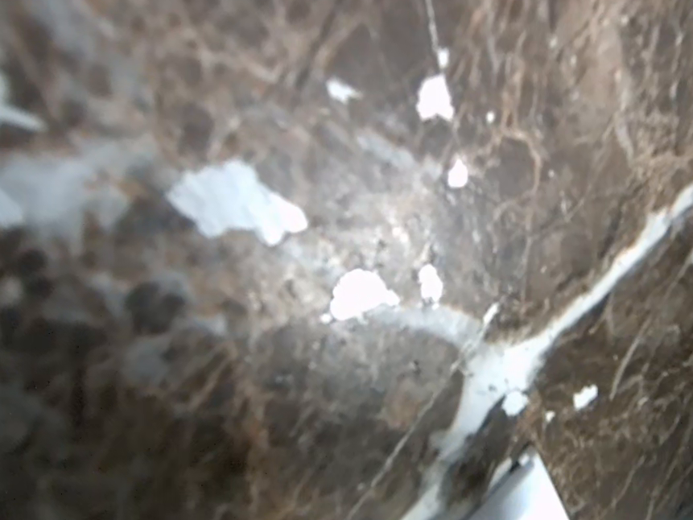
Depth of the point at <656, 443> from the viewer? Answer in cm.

~11.9 centimetres.

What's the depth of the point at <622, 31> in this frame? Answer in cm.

~8.2 centimetres.

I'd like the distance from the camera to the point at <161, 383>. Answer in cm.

~7.1 centimetres.

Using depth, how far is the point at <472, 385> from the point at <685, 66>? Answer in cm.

~6.8 centimetres.

